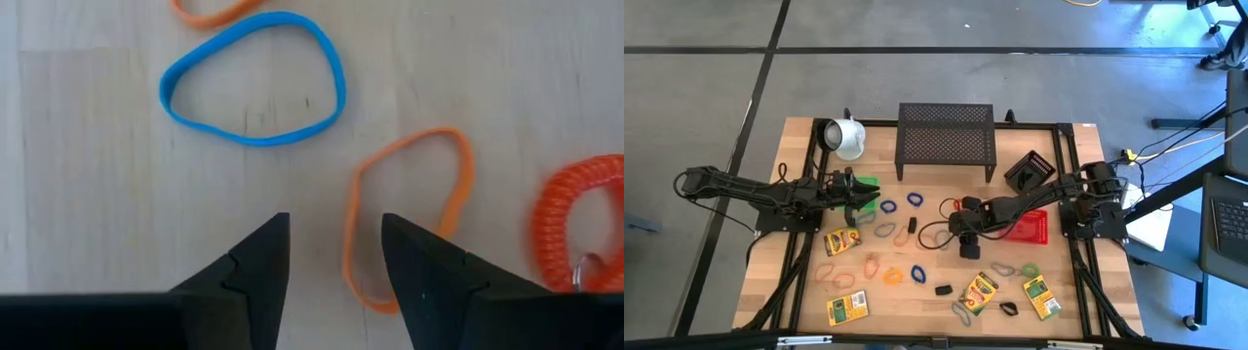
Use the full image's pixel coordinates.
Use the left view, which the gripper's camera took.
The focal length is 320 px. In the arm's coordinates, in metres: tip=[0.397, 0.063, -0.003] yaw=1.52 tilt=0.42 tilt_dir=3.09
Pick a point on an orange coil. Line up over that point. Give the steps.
Orange coil: at (585, 224)
Going straight down, the gripper lands at: (338, 224)
Offset right in the picture ≈ 0.095 m
Offset up in the picture ≈ 0.000 m
Picture right, in the arm's axes = (cos(yaw), sin(yaw)) = (cos(1.52), sin(1.52)) = (0.051, 0.999)
Picture up, in the arm's axes = (-sin(yaw), cos(yaw)) = (-0.999, 0.051)
Move = offset right × picture right + offset up × picture up = 0.095 × (0.051, 0.999) + 0.000 × (-0.999, 0.051) = (0.005, 0.095) m
Target = tip + move = (0.397, 0.063) + (0.005, 0.095) = (0.402, 0.158) m
Length of the move = √(0.005² + 0.095²) = 0.095 m
Lined up before the move (within 0.02 m)? 0.095 ≥ 0.02, so no
